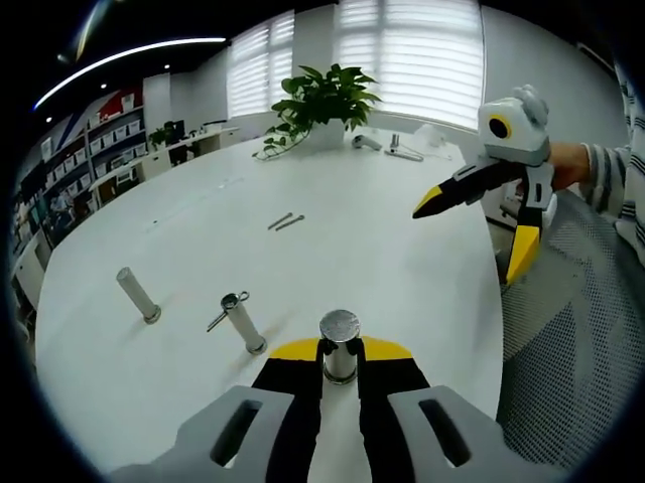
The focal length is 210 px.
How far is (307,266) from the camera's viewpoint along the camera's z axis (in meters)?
0.241

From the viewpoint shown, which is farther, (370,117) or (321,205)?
(370,117)

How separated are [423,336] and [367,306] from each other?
6.2 centimetres

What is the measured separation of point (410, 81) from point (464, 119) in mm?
695

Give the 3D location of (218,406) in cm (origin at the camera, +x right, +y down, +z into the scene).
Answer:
(-3.8, 5.1, 4.6)

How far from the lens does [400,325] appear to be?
0.589 feet

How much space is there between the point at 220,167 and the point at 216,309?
24.15 inches

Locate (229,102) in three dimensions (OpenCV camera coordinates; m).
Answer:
(-2.020, -2.705, 2.955)

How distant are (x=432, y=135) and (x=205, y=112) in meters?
4.690

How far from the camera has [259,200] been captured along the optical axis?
15.15 inches

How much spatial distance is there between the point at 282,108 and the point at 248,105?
3200 mm

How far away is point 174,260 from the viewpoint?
238 mm

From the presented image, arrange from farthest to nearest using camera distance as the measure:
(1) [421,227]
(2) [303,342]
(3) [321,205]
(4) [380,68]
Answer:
(4) [380,68] > (3) [321,205] > (1) [421,227] > (2) [303,342]

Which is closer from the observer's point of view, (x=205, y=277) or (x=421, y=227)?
(x=205, y=277)

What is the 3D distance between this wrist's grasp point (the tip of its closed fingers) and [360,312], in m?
0.079

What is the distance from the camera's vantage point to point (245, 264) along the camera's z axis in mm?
240

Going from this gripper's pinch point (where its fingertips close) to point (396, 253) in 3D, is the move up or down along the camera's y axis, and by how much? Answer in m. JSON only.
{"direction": "up", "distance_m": 0.050}

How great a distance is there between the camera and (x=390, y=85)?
179.4 centimetres

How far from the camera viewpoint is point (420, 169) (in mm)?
613

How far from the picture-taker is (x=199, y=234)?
0.289 m

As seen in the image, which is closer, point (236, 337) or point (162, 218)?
point (236, 337)

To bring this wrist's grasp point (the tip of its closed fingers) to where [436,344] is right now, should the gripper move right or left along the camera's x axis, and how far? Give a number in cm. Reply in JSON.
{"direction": "right", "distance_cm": 8.5}

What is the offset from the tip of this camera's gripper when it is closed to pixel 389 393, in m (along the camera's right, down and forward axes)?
(0.014, -0.008, -0.057)

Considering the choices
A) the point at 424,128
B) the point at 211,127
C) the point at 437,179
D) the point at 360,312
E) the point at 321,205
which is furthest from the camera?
the point at 211,127

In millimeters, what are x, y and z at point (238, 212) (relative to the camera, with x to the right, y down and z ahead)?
(-173, -58, 344)

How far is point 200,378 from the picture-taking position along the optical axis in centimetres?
12.3

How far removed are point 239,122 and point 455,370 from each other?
414.9 centimetres
